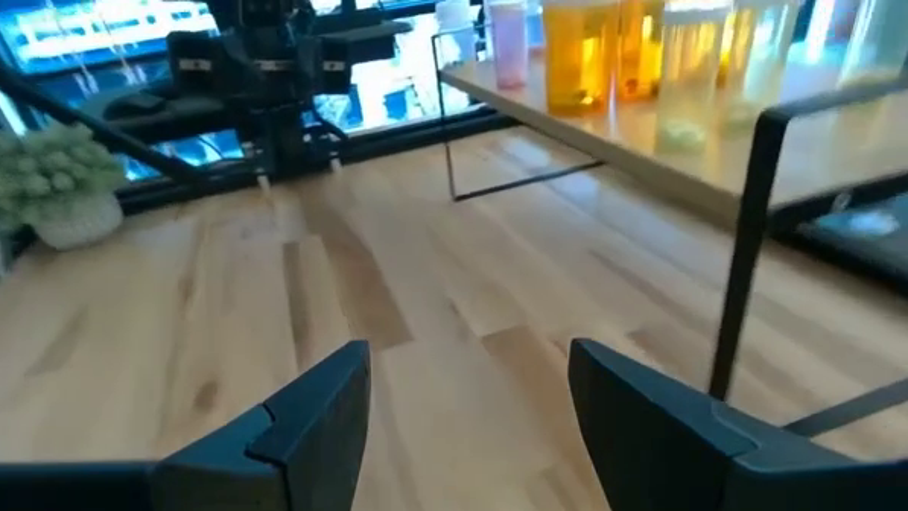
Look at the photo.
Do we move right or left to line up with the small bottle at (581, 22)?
right
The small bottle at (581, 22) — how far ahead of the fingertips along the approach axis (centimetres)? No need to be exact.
21
